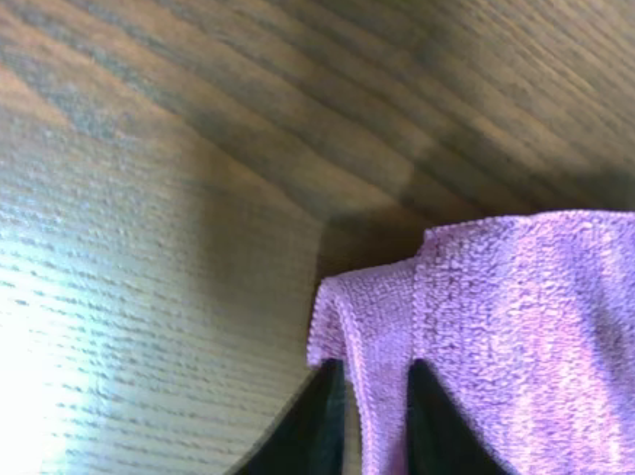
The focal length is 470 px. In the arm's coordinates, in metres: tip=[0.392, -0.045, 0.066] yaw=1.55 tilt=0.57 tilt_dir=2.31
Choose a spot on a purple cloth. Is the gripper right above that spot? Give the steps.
Purple cloth: at (547, 307)
Spot straight below the gripper: (275, 295)
Gap right in the image ≈ 0.081 m
Gap up in the image ≈ -0.001 m
Image right, in the arm's axes = (cos(yaw), sin(yaw)) = (cos(1.55), sin(1.55)) = (0.021, 1.000)
Image up, in the arm's axes = (-sin(yaw), cos(yaw)) = (-1.000, 0.021)
Move = gap right · image right + gap up · image up = 0.081 · (0.021, 1.000) + (-0.001) · (-1.000, 0.021) = (0.003, 0.081) m
Goal = tip + move = (0.392, -0.045) + (0.003, 0.081) = (0.395, 0.036) m
Distance to move = √(0.003² + 0.081²) = 0.081 m
Lined up (within 0.02 m)? 0.081 ≥ 0.02, so no
